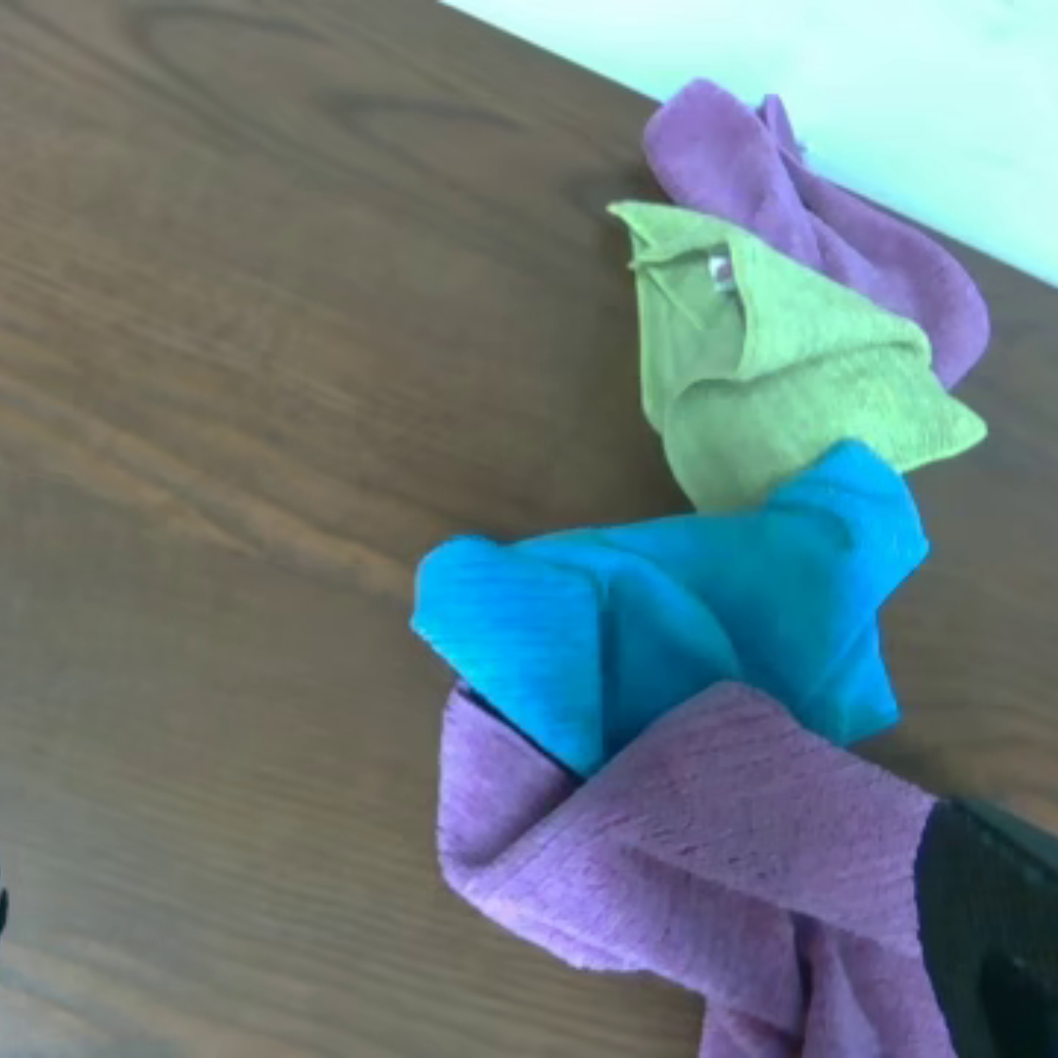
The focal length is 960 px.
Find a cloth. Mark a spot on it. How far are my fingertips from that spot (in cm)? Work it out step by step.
Where the fingertips would meet: at (438, 874), depth ≈ 9.5 cm
Cloth: at (733, 174), depth ≈ 50.2 cm
Ahead = object depth - fingertip depth = 50.2 - 9.5 = 40.7 cm
Right of the fingertips ≈ 15.4 cm
Down from the fingertips ≈ -21.9 cm
Distance = √(ahead² + right² + down²) = √(40.7² + 15.4² + (-21.9)²) = 48.7 cm
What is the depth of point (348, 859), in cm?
36.2
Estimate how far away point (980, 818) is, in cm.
8.4
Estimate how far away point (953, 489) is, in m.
0.517
